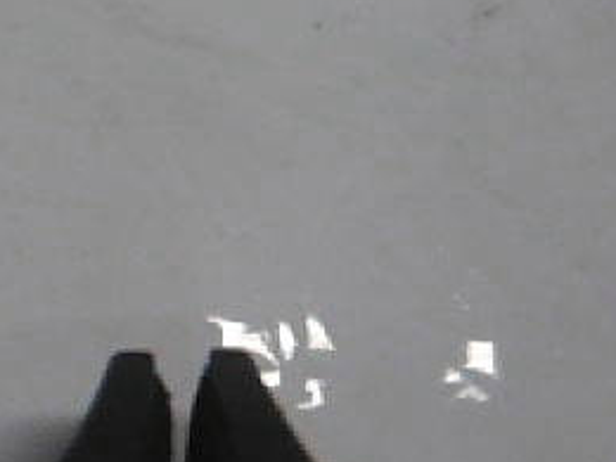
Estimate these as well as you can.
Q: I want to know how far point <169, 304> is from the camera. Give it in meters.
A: roughly 0.136 meters
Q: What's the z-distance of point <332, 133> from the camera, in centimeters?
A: roughly 14.1 centimeters
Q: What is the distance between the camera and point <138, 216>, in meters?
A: roughly 0.135 meters
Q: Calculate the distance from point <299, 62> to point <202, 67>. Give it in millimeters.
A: roughly 12 millimeters
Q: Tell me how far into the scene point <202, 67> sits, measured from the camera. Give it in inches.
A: roughly 5.5 inches
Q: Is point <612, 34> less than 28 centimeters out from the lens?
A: yes
